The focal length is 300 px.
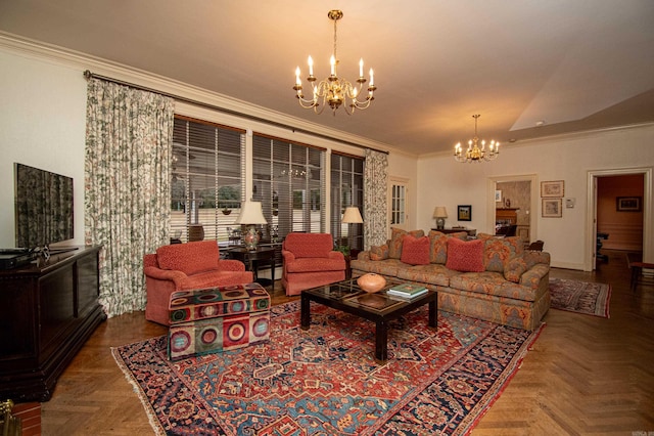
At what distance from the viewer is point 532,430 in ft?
5.48

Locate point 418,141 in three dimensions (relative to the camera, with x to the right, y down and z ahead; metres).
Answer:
(2.21, -1.84, 7.14)

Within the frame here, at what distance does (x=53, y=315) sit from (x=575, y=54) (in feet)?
18.0

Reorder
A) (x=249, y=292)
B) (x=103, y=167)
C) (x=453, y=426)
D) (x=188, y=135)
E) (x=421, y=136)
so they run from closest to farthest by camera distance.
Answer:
1. (x=453, y=426)
2. (x=249, y=292)
3. (x=103, y=167)
4. (x=188, y=135)
5. (x=421, y=136)

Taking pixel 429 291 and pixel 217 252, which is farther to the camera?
pixel 217 252

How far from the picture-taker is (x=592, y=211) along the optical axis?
6227 mm

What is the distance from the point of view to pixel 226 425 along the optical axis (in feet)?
5.57

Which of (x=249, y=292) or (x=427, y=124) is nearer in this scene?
(x=249, y=292)

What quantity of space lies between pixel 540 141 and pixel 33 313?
8.81 meters

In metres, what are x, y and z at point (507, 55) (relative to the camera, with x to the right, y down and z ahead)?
(1.94, -1.74, 3.19)

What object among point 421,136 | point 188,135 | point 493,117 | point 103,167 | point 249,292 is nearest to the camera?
point 249,292

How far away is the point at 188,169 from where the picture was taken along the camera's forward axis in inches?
167

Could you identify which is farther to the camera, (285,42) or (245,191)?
(245,191)

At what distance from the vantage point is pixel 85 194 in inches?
131

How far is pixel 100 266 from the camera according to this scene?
340 cm

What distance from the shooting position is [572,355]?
2.55 m

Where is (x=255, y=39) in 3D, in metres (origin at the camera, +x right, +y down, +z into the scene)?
(-0.70, -1.76, 2.92)

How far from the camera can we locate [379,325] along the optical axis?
7.84 feet

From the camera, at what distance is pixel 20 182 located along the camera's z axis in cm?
219

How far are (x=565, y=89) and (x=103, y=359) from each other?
20.5ft

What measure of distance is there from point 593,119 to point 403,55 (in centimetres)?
458

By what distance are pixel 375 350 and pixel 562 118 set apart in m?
5.73

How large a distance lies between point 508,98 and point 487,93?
1.51 ft
